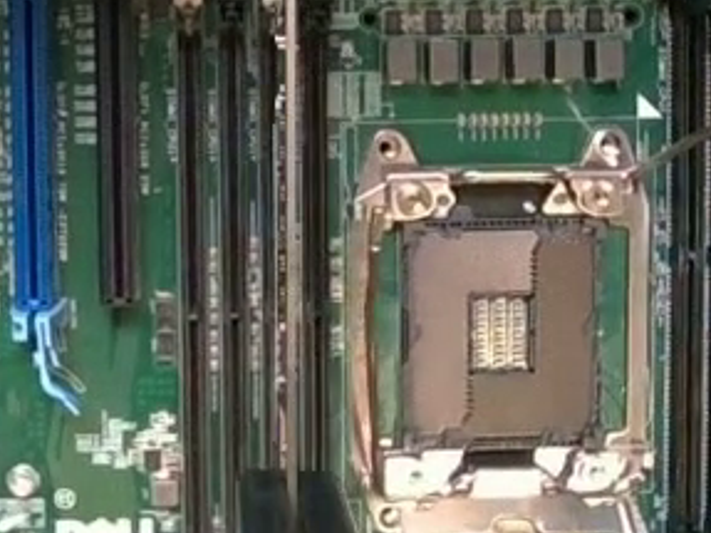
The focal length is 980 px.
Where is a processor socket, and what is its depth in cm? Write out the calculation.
Location: (501, 323)
Endpoints: (345, 338), (647, 338)
Size in pixels = 647 - 345 = 302 px
Real size ≈ 7.8 cm
Distance from the camera = focal length · real size / size in pixels = 980 · 7.8 / 302 = 25.3 cm
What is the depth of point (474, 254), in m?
0.246
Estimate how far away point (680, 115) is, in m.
0.245
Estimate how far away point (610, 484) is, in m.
0.246
